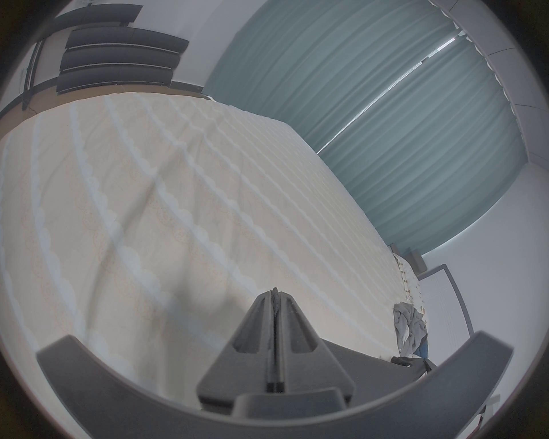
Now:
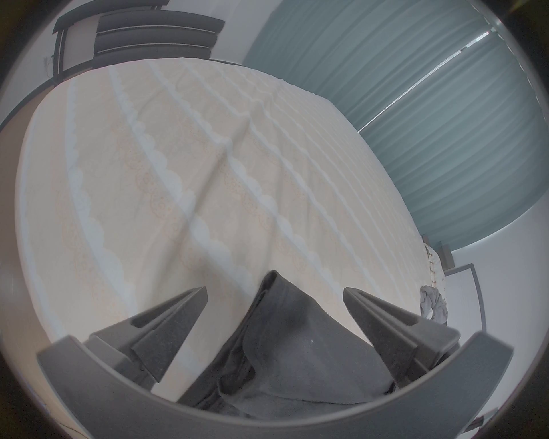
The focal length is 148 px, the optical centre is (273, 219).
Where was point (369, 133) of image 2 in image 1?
[329, 152]
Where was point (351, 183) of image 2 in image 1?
[299, 225]
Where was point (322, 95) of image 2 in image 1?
[282, 117]
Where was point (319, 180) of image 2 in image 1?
[250, 240]
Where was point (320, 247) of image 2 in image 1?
hidden
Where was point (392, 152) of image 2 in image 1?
[353, 169]
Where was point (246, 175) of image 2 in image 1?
[140, 267]
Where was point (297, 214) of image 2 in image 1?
[209, 302]
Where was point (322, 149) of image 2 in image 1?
[262, 191]
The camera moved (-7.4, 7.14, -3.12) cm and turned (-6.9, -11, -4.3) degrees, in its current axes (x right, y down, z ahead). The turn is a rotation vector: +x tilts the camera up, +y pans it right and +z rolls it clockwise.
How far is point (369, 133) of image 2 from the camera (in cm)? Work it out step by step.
Match in image 1: (329, 152)
Lens distortion: too large to triangulate
Estimated depth ~ 107.9 cm
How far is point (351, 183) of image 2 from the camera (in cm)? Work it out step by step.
Match in image 1: (299, 225)
Lens distortion: too large to triangulate
Estimated depth ~ 33.2 cm
